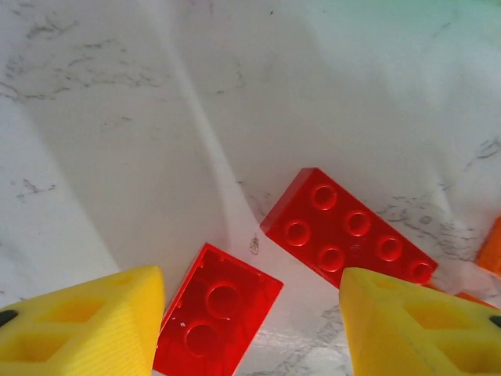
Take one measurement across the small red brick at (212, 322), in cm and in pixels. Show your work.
Physical size ≈ 3.2 cm
Edge pixels: (173, 301), (250, 343)
Size in the image = sqrt((250 - 173)^2 + (343 - 301)^2) = 88 px
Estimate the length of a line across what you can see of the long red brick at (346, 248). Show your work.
Physical size ≈ 3.0 cm
Edge pixels: (324, 278), (374, 214)
Size in the image = sqrt((374 - 324)^2 + (278 - 214)^2) = 81 px
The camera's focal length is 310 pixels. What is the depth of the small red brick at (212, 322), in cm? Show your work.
Depth = focal length * physical size / size in the image = 310 * 3.2 / 88 = 11.3 cm
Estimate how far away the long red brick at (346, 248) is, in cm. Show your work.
Depth = focal length * physical size / size in the image = 310 * 3.0 / 81 = 11.5 cm
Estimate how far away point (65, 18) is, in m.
0.12
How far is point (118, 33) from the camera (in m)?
0.12
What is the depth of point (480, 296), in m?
0.14
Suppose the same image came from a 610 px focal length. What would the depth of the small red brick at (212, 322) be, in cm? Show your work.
Depth = focal length * physical size / size in the image = 610 * 3.2 / 88 = 22.2 cm
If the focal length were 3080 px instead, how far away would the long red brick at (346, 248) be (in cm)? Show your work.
Depth = focal length * physical size / size in the image = 3080 * 3.0 / 81 = 114.1 cm
